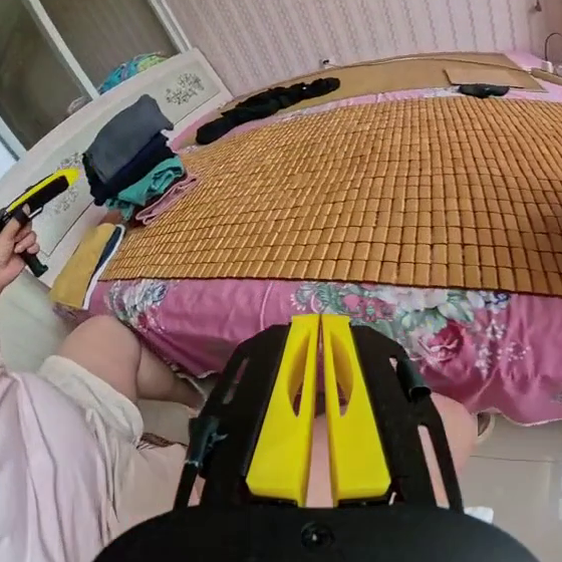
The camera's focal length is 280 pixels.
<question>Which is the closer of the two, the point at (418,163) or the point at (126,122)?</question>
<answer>point at (418,163)</answer>
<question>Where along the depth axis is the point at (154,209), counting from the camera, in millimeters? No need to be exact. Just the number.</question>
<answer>927</answer>
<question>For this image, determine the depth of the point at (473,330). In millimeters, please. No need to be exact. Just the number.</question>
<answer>301</answer>
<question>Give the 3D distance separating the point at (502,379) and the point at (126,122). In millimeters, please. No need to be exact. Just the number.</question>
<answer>1211</answer>
